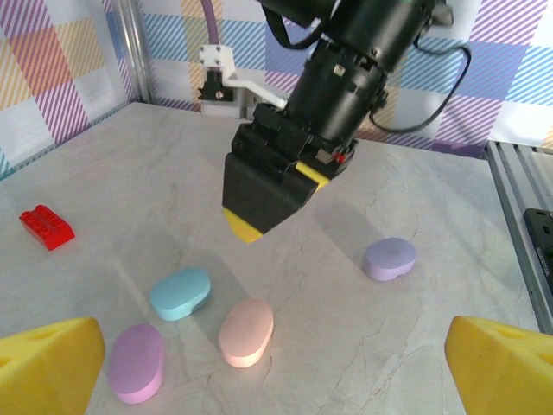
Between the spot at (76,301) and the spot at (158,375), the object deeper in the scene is the spot at (76,301).
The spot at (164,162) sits 0.55 metres from the camera.
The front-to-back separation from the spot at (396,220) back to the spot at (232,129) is 0.20 metres.
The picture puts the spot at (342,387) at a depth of 0.28 metres.
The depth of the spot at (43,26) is 0.55 metres.
